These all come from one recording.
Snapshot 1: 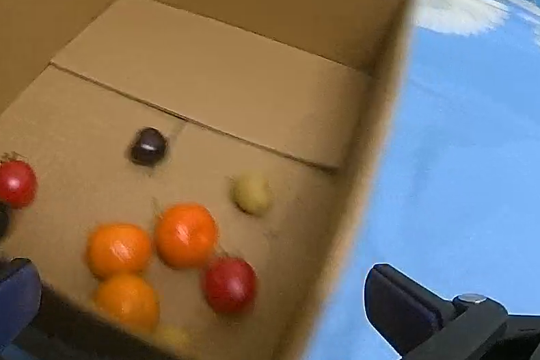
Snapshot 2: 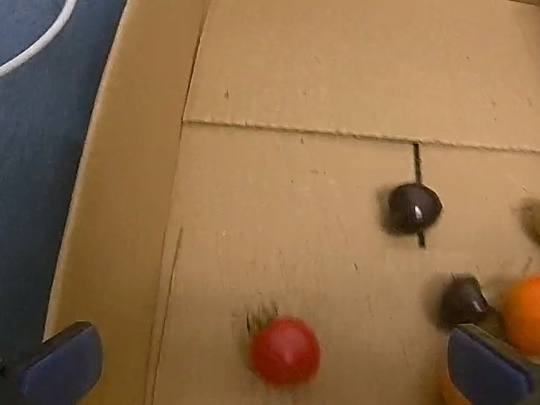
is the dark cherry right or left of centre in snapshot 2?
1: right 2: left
1
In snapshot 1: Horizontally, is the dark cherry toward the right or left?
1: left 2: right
1
